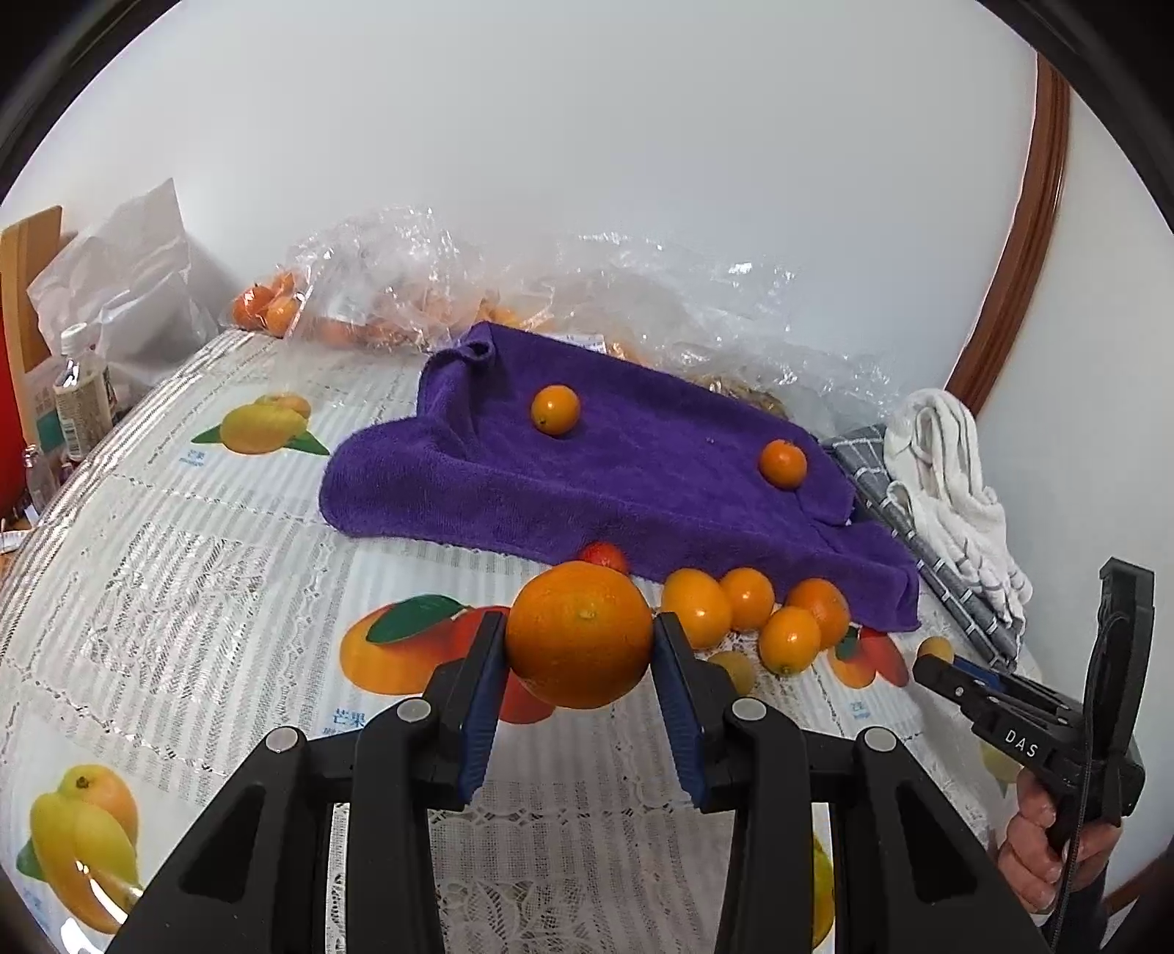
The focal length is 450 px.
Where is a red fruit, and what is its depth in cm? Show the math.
Location: (601, 551)
Edge pixels: (584, 548), (626, 562)
Size in the image = √((626 - 584)² + (562 - 548)²) = 44 px
True size ≈ 2.0 cm
Depth = focal length × true size / size in the image = 450 × 2.0 / 44 = 20.5 cm
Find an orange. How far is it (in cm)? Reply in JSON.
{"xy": [580, 621], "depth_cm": 10.3}
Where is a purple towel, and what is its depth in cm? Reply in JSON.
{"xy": [654, 472], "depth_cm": 30.1}
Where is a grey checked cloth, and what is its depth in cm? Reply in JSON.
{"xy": [858, 452], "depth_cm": 42.1}
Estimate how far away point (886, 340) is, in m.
0.505
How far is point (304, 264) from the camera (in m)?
0.269
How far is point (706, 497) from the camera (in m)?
0.300
